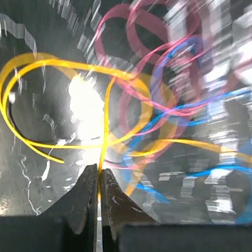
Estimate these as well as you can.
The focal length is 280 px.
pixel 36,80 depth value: 23cm
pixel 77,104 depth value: 25cm
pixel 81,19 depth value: 24cm
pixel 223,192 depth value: 31cm
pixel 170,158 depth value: 28cm
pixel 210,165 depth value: 30cm
